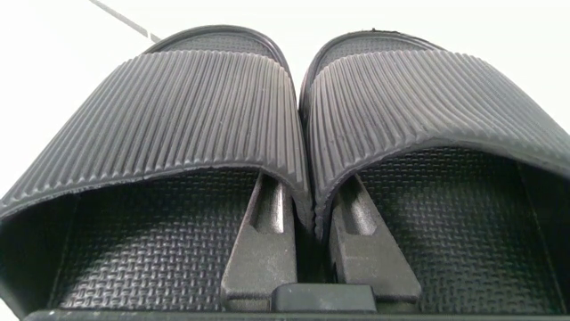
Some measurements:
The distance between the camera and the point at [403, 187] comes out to 103 millimetres.
